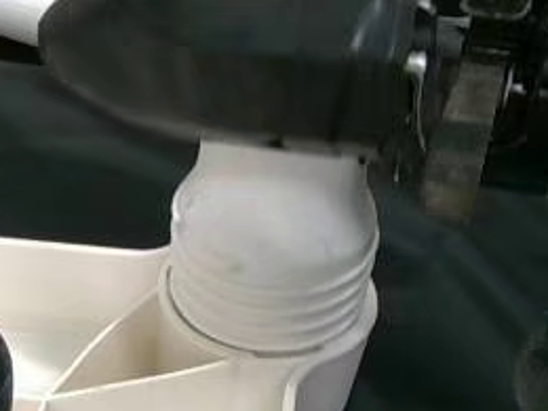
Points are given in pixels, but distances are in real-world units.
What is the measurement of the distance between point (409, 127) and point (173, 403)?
0.08 m

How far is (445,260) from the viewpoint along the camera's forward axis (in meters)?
0.28

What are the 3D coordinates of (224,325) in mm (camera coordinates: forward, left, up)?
(188, 11, -27)

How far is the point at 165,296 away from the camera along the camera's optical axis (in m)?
0.20

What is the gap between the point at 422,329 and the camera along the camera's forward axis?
9.75 inches

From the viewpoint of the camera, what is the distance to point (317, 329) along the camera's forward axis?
18.9cm

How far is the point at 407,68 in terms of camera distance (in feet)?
0.43

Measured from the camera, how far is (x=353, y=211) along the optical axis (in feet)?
0.60

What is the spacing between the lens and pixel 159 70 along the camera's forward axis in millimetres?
138

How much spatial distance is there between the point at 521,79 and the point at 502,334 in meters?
0.13

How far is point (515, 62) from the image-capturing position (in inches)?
5.46

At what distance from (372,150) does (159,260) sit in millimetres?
82

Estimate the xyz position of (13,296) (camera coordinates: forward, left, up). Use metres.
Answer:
(0.206, 0.065, -0.022)

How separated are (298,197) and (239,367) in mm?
40

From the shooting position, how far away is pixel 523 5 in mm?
136

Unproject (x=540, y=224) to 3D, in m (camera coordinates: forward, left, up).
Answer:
(0.302, -0.091, -0.007)
